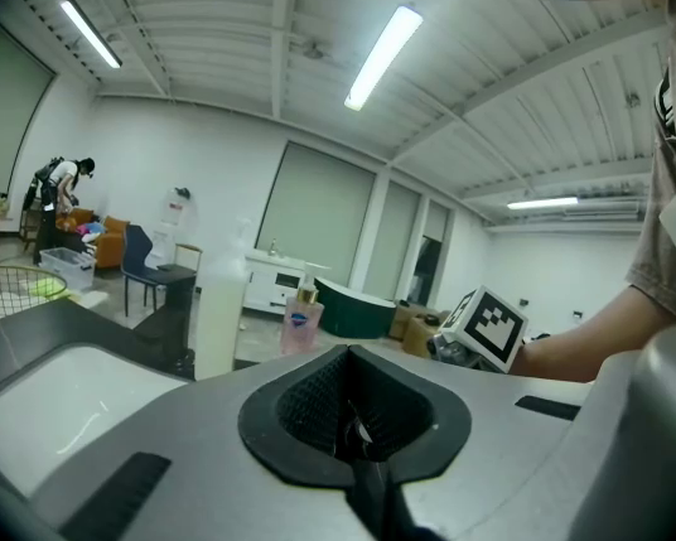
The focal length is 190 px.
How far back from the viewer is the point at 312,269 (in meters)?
0.35

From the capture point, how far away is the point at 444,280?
12.073ft

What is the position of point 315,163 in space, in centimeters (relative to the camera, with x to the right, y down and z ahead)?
(-36.6, -172.3, 278.0)

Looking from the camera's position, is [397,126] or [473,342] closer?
[473,342]

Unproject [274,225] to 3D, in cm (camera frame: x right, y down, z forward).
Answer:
(-96.2, -67.3, 274.0)

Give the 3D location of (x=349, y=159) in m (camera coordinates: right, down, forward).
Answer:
(0.195, -1.860, 2.876)

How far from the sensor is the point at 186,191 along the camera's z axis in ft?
6.80

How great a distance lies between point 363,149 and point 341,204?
3.182ft

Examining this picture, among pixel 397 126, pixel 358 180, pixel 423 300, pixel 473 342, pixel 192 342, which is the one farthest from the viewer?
pixel 423 300

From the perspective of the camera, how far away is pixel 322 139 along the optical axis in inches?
106.36

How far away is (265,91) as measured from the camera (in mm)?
1882

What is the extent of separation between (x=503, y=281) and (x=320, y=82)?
16.576ft

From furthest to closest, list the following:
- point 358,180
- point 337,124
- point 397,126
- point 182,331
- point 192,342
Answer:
point 358,180, point 337,124, point 397,126, point 192,342, point 182,331

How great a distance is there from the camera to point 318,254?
300.8 cm

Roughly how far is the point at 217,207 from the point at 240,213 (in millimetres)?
348

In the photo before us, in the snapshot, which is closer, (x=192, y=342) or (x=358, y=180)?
(x=192, y=342)

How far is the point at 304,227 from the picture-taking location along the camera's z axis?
2884 mm

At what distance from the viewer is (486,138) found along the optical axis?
1.69 meters

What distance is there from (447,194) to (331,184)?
8.130 ft

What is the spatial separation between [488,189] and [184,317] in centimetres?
410.0

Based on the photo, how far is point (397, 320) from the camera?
2.70m

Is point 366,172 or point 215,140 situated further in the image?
point 366,172

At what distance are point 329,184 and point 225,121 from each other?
6.486 ft
